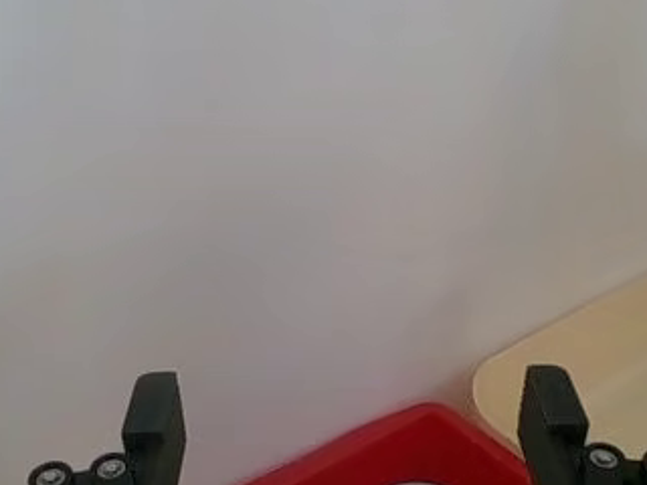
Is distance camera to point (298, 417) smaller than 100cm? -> Yes.
